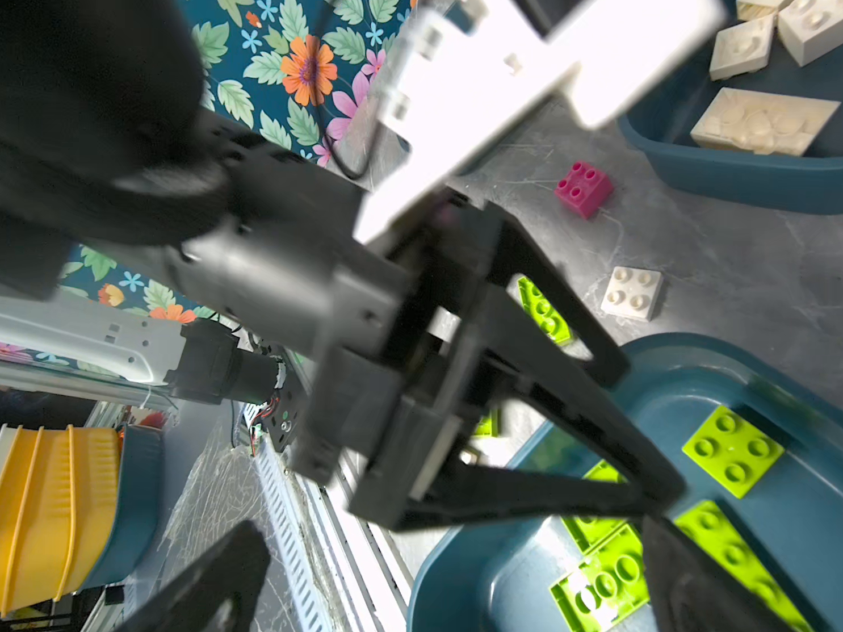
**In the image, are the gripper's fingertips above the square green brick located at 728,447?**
No.

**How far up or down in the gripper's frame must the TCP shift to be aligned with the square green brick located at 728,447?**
2.2 inches down.

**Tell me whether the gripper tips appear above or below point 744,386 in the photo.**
Below.

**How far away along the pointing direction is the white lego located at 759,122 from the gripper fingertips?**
~7.6 inches.

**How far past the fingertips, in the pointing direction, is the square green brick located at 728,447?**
~3.3 inches.

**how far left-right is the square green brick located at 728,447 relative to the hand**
5.7 inches to the right.

